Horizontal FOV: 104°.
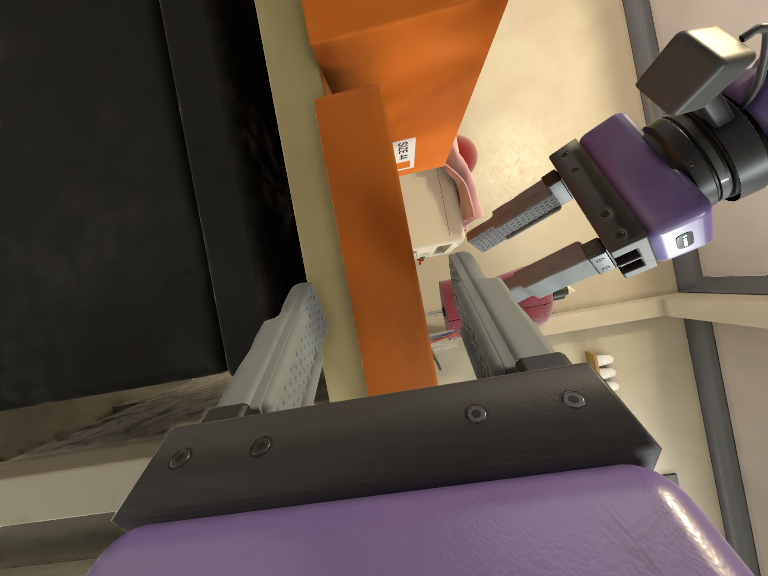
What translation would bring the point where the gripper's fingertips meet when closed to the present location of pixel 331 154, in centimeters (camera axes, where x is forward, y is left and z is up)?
(0.4, 2.7, 7.1)

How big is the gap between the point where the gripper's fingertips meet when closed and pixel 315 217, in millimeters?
79

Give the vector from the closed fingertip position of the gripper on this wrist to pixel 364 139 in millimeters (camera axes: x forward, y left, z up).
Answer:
(3, 10, 78)

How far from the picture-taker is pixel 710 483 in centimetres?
183.5

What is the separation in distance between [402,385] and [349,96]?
15.1 cm

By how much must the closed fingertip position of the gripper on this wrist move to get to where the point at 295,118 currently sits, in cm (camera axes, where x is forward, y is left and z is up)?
(4.5, 5.8, 11.2)

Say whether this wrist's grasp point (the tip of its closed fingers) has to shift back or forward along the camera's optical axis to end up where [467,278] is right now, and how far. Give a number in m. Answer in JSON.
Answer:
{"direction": "back", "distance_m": 0.033}

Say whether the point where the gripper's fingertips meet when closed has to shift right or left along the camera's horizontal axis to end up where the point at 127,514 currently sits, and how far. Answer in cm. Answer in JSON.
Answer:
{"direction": "left", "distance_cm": 4.7}

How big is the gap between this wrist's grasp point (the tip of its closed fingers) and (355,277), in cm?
1.7

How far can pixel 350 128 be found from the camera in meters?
0.157

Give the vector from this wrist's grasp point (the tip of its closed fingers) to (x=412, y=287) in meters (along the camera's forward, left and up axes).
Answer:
(0.000, -0.014, 0.002)

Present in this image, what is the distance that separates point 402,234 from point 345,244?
3.0cm

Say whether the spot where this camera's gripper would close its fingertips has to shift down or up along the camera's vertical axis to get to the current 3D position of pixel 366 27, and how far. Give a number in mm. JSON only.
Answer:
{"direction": "up", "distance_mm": 150}

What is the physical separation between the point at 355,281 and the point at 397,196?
0.048 m

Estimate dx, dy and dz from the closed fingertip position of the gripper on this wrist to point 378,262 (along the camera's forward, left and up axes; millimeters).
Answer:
(2, 3, 15)

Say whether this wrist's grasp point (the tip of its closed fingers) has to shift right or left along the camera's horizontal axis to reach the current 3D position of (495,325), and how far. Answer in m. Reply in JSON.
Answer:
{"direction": "right", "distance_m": 0.034}

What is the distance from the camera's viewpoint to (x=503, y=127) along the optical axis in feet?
6.292

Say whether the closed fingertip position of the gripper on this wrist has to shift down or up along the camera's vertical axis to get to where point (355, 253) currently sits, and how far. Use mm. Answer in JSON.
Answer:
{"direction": "up", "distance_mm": 20}

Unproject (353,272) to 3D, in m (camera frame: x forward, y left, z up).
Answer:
(0.157, 0.016, 0.008)

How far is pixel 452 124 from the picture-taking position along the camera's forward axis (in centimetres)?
32.4
